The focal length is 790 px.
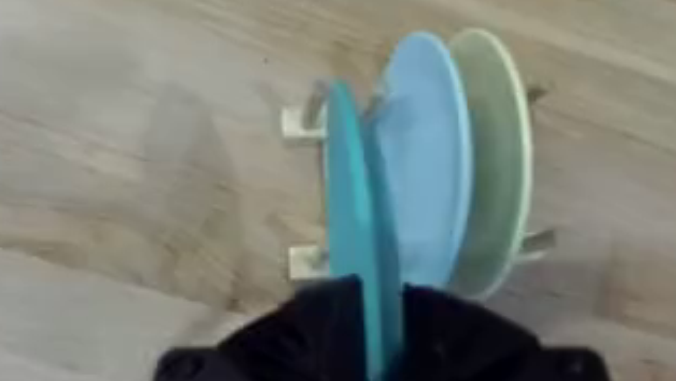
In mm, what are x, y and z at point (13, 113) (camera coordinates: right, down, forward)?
(-155, -37, 388)

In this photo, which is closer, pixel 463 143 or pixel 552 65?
pixel 463 143

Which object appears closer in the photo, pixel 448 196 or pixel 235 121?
pixel 448 196

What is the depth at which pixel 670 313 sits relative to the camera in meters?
0.406

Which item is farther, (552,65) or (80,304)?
(552,65)

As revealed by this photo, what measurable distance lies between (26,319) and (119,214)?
0.212 feet

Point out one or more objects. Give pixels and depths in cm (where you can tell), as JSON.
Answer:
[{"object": "cream-yellow plate", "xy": [498, 160], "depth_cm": 30.7}, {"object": "teal plate", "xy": [360, 235]}, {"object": "dish rack", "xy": [304, 261], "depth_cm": 37.4}, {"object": "pale blue plate", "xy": [418, 151]}]

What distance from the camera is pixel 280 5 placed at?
0.412 meters

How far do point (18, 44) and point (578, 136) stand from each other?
0.286 metres

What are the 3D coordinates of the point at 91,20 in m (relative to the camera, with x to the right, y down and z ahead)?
(-0.121, -0.083, 0.400)

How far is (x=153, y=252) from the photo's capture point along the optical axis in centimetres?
38.3

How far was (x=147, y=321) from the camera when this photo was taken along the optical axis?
37.6 centimetres

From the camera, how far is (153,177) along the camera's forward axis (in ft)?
1.277

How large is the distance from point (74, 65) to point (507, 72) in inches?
8.48

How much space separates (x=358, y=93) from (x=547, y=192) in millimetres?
112

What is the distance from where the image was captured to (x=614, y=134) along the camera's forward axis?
1.379 ft

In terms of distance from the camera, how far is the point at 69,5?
400 mm

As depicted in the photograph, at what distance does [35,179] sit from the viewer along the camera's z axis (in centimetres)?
38.3
